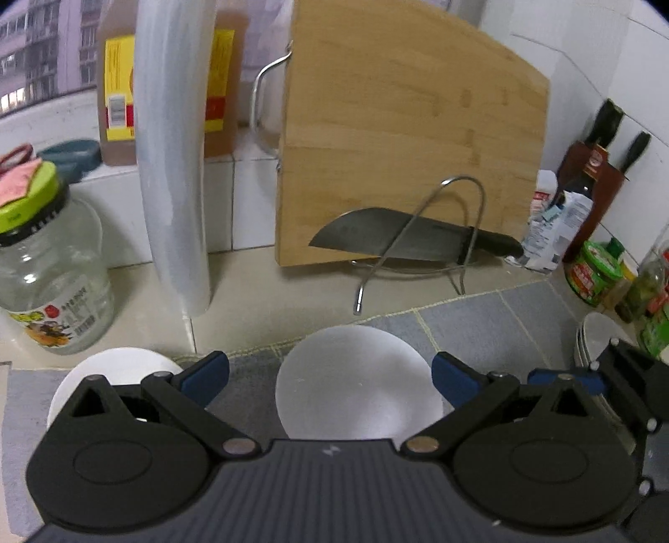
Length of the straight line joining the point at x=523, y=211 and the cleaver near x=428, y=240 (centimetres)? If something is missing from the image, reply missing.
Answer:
19.0 centimeters
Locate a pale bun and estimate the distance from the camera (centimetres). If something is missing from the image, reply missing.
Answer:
missing
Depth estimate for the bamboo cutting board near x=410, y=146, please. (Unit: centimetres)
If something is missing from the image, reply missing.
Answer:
24.9 centimeters
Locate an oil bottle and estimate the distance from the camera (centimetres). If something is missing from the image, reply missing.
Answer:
x=117, y=92, 17.6 centimeters
